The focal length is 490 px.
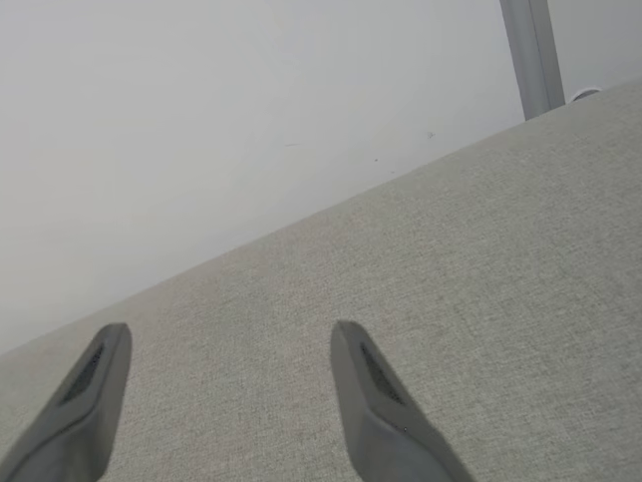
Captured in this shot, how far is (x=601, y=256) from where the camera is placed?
286mm

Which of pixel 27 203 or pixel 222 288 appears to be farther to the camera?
pixel 27 203

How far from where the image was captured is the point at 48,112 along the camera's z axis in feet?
1.731

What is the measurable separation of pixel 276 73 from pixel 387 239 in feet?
0.905

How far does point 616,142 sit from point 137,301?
40.1 centimetres

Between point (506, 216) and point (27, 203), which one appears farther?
point (27, 203)

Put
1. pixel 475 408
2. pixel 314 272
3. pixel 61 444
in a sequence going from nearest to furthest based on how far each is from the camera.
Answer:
pixel 61 444, pixel 475 408, pixel 314 272

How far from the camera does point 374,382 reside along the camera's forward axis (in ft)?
0.302

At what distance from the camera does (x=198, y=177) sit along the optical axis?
0.596 metres

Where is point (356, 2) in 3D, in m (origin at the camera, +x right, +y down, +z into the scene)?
(0.035, -0.247, 0.535)

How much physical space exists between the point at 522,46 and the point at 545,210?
0.351 m

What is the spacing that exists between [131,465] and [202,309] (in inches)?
5.34

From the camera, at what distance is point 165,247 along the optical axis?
0.634 meters

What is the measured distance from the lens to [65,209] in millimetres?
585

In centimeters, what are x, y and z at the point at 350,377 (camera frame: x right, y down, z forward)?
(0.5, 2.5, 9.3)

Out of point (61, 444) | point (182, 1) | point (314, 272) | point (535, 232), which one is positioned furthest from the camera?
point (182, 1)

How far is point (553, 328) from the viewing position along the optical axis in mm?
261

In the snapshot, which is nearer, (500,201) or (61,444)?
(61,444)

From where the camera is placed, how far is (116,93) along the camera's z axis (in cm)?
53.2

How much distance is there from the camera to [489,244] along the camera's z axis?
1.067ft

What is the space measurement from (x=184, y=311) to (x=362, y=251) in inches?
5.95

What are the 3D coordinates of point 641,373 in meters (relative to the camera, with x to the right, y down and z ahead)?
(0.130, 0.055, 0.229)
